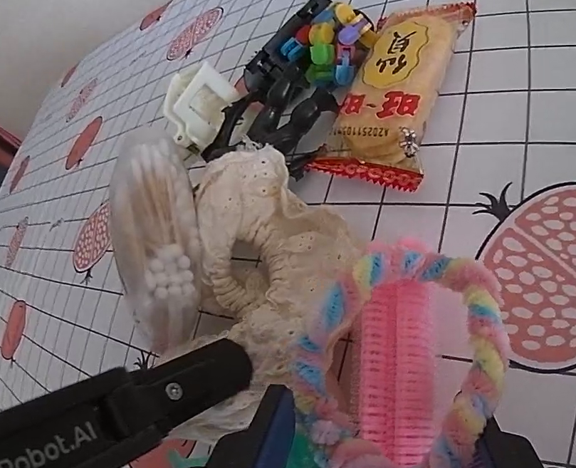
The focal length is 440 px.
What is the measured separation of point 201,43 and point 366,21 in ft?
0.741

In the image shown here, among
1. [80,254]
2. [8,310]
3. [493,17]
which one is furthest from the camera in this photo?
[8,310]

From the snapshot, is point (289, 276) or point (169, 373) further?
point (289, 276)

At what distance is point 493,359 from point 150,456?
0.188 meters

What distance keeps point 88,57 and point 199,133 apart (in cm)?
59.0

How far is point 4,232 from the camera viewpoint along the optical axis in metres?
0.567

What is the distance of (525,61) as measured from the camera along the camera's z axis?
0.169m

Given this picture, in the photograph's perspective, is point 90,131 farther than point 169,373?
Yes

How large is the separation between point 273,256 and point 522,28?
0.535 feet

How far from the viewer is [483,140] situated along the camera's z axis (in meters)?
0.165

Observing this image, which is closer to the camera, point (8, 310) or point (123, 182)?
point (123, 182)

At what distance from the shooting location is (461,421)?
0.087 m

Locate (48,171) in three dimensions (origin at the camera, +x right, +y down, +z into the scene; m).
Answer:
(-0.321, -0.089, 0.518)

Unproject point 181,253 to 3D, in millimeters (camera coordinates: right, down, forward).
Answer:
(-41, 7, 164)

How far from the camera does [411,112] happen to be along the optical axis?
164 mm

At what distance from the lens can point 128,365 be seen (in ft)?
0.798

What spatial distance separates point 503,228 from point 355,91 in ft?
0.286

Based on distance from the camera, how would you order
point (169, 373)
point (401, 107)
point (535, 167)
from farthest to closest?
point (401, 107), point (535, 167), point (169, 373)

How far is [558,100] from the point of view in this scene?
0.498ft

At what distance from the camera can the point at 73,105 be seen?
0.580 m

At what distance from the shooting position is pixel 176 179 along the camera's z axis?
0.172m

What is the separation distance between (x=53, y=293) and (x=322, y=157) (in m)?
0.287

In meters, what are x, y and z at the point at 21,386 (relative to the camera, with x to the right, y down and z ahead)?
(-0.260, 0.131, 0.342)
